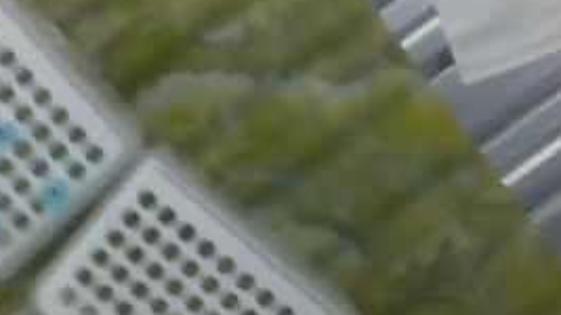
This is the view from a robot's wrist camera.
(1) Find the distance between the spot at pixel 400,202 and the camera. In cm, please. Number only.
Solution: 38.5
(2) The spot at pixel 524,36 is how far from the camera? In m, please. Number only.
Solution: 0.393
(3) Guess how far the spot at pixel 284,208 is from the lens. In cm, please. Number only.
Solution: 38.2
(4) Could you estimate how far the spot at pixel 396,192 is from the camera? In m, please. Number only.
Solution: 0.384
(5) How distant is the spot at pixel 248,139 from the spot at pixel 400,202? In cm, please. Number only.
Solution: 6.5
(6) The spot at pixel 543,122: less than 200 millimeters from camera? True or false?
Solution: false
